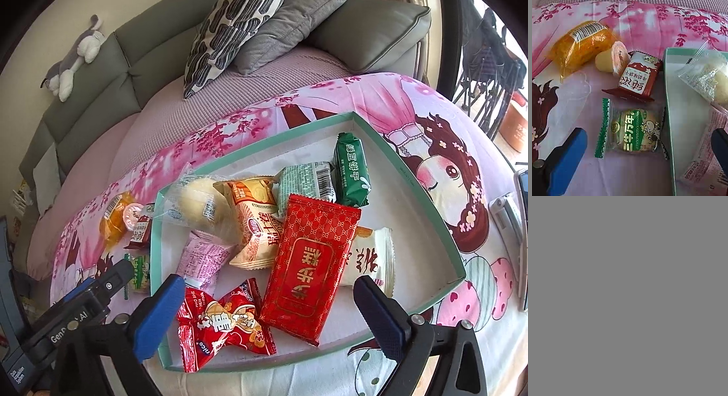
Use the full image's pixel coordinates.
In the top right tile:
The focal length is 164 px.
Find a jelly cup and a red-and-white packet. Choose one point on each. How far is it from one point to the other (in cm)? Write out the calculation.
Jelly cup: at (612, 61), depth ≈ 19.3 cm
Red-and-white packet: at (639, 77), depth ≈ 19.6 cm
Difference in the image plane ≈ 3.8 cm
Depth difference = 19.6 − 19.3 = 0.3 cm
Distance = √(difference in the image plane² + depth difference²) = √(3.8² + 0.3²) = 3.8 cm
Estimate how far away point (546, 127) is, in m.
0.171
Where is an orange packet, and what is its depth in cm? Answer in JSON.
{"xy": [582, 45], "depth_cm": 19.6}
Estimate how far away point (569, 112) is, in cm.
18.5
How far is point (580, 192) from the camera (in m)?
0.140
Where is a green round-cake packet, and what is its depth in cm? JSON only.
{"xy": [635, 130], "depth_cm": 16.5}
